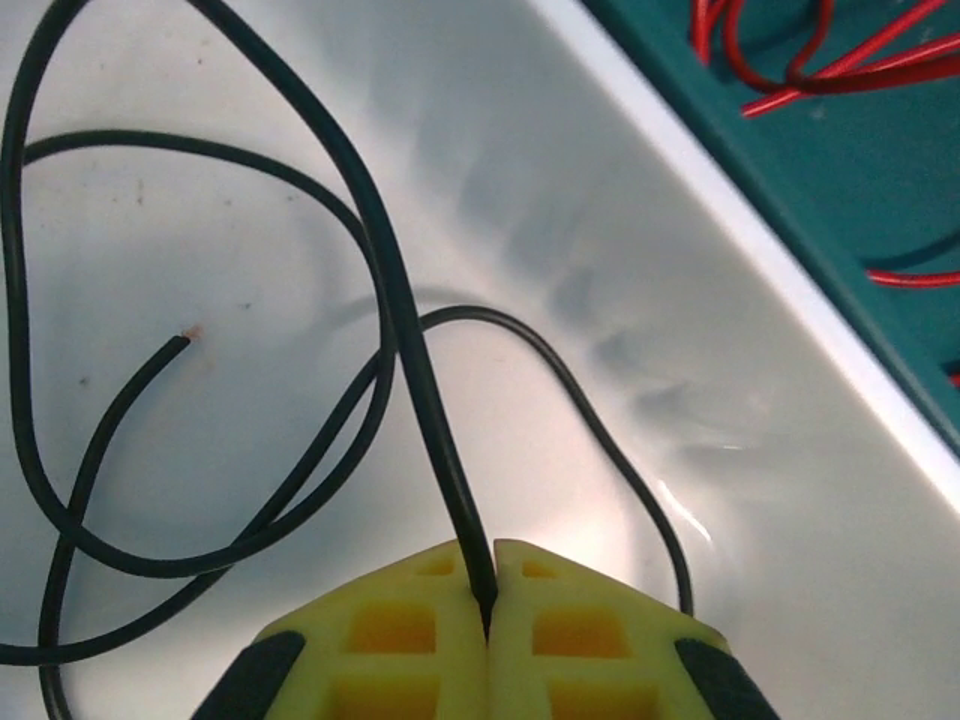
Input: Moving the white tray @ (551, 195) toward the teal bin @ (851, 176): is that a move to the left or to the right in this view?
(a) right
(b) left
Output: a
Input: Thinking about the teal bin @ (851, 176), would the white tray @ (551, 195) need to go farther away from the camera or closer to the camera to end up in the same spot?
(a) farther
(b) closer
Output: a
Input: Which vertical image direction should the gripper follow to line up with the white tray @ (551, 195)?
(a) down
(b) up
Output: b
